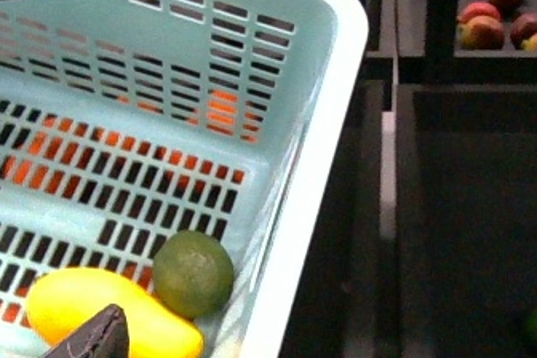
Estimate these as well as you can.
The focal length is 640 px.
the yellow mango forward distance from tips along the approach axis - 256 mm.
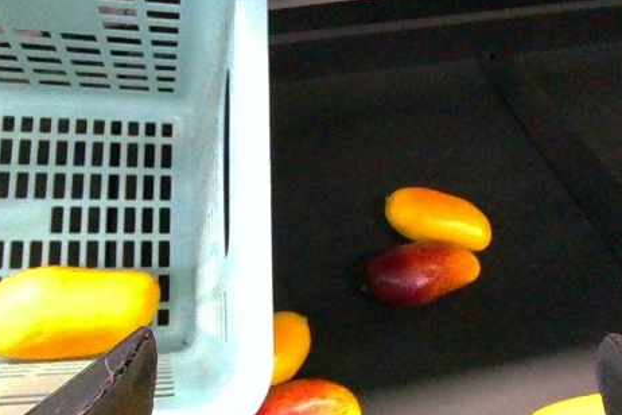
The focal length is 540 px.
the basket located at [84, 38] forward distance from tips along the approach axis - 318 mm.
